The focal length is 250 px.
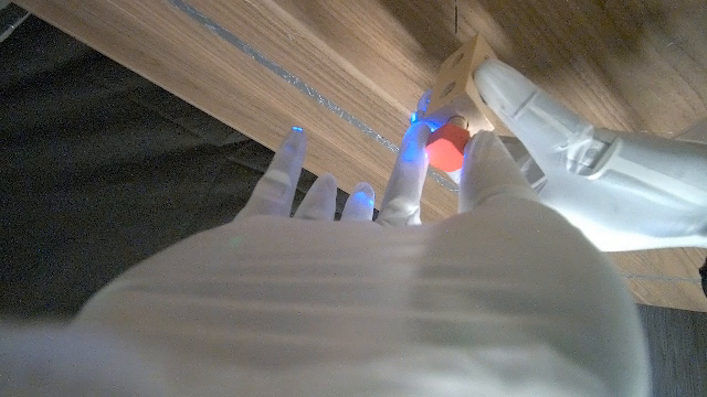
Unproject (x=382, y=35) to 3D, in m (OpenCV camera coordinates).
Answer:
(0.025, -0.157, 0.245)

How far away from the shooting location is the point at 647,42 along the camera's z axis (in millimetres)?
184

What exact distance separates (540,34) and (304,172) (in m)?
0.485

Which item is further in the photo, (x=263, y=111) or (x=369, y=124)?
(x=263, y=111)

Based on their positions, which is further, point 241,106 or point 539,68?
point 241,106

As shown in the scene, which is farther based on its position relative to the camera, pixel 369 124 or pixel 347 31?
pixel 369 124

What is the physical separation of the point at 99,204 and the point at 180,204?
11.6 centimetres

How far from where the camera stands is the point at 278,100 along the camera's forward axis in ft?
1.289

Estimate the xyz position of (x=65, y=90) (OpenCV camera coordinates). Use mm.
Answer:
(-519, -191, 441)

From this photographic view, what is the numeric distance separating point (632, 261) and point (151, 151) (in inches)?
36.86

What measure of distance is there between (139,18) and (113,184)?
26.7 centimetres

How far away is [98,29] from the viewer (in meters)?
0.390

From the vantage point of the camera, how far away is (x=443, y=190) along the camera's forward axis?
46.3cm

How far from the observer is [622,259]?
0.472 m

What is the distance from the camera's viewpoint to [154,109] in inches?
19.21

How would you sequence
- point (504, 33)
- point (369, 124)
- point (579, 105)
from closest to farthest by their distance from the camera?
point (504, 33)
point (579, 105)
point (369, 124)

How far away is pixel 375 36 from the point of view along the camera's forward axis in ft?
0.815

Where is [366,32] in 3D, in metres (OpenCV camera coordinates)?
(0.008, -0.161, 0.247)

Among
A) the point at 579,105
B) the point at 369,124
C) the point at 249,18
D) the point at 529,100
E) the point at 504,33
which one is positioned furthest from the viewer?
the point at 369,124

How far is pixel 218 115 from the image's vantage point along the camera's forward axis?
0.503 metres

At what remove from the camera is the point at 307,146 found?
1.604 feet

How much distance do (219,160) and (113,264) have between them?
0.794ft

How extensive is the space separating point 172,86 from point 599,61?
614 millimetres
